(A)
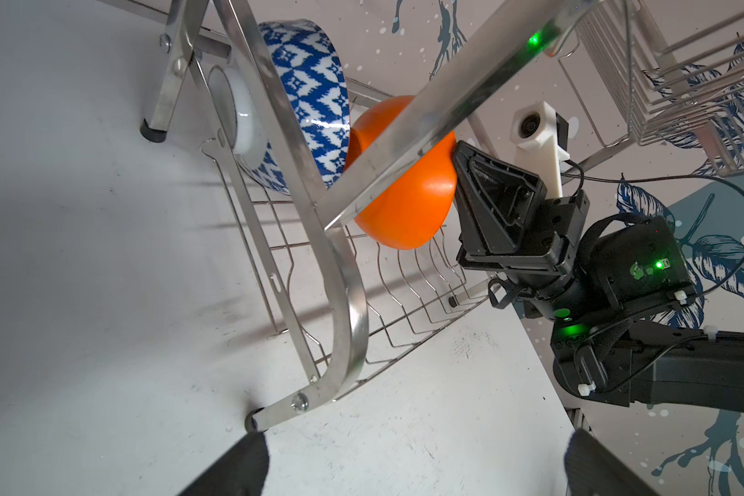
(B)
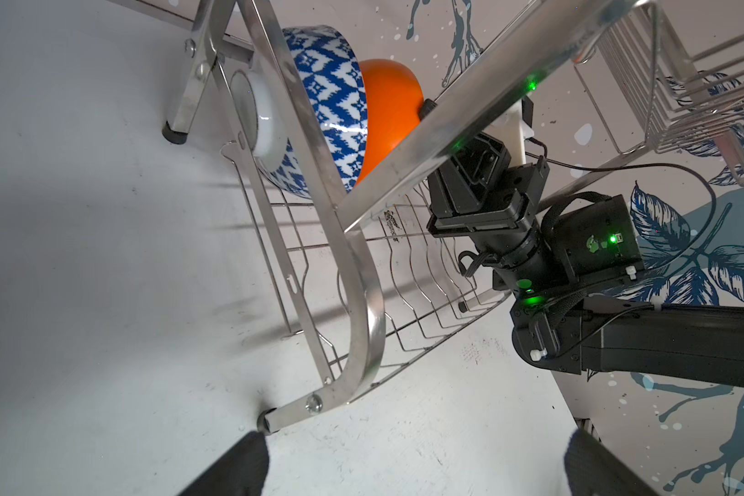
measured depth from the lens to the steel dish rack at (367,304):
13.4 cm
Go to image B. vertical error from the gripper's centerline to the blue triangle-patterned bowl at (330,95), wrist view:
up: 9.1 cm
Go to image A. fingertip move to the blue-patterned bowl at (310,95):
left: 6.0 cm; up: 9.1 cm; forward: 14.7 cm
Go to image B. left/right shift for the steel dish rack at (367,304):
left: 1.9 cm
